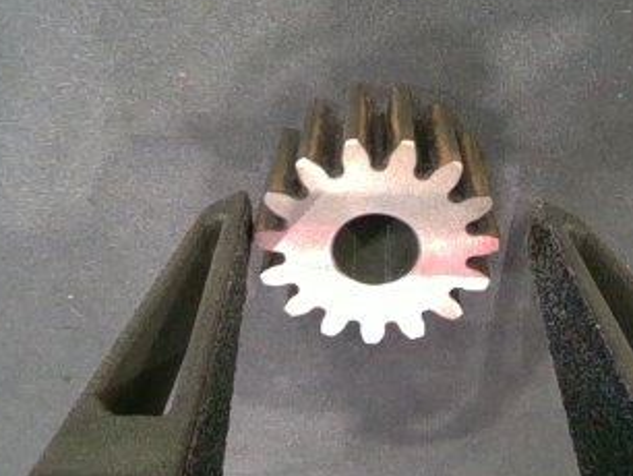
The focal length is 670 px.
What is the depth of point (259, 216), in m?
0.12
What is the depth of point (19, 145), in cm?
13.3
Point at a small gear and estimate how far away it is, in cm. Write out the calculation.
Position in the image: (367, 268)
Opposite edges: (269, 183), (496, 250)
Size in the image = sqrt((496 - 269)^2 + (250 - 183)^2) = 237 px
True size: about 4.0 cm
Depth = focal length * true size / size in the image = 670 * 4.0 / 237 = 11.3 cm
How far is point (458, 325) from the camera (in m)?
0.16
